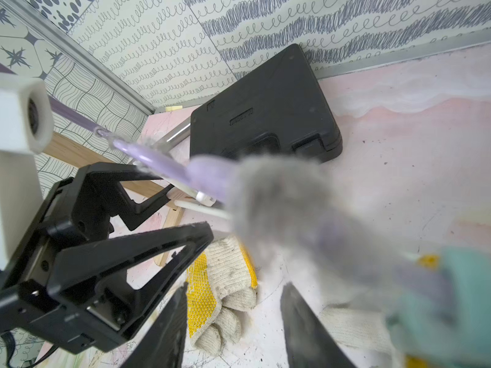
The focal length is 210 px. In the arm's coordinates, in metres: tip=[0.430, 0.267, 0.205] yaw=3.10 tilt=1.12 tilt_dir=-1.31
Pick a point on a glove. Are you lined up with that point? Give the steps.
Glove: pixel (221, 279)
Going straight down, the gripper lands at: (321, 312)
Error right in the image ≈ -0.122 m
Error up in the image ≈ 0.038 m
Image right, in the arm's axes = (cos(yaw), sin(yaw)) = (cos(3.10), sin(3.10)) = (-0.999, 0.042)
Image up, in the arm's axes = (-sin(yaw), cos(yaw)) = (-0.042, -0.999)
Move = error right · image right + error up · image up = -0.122 · (-0.999, 0.042) + 0.038 · (-0.042, -0.999) = (0.120, -0.043) m
Goal = tip + move = (0.430, 0.267) + (0.120, -0.043) = (0.550, 0.224) m
Length of the move = √(0.120² + (-0.043)²) = 0.127 m
Lined up (within 0.02 m)? 0.127 ≥ 0.02, so no
